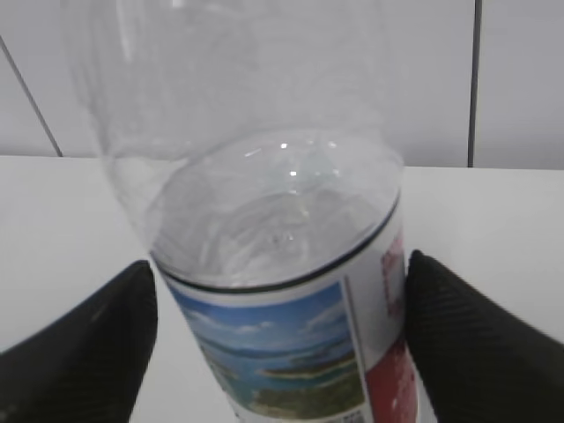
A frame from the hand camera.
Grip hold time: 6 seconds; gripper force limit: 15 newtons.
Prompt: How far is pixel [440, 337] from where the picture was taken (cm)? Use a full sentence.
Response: The distance between the camera and pixel [440, 337] comes out to 9.8 centimeters.

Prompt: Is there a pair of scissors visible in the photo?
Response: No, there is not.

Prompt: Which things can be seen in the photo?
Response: The photo shows a cylindrical object with a pale top and a printed landscape picture, two dark gripper fingers, a white surface and a grey background.

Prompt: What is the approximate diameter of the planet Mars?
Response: The diameter of Mars is approximately 6,800 kilometres.

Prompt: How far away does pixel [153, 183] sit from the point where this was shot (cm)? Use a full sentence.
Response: Pixel [153, 183] has a depth from the camera of 38.4 centimeters.

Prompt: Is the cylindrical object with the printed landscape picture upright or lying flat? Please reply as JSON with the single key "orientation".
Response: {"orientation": "upright"}

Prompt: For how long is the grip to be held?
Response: 6 seconds

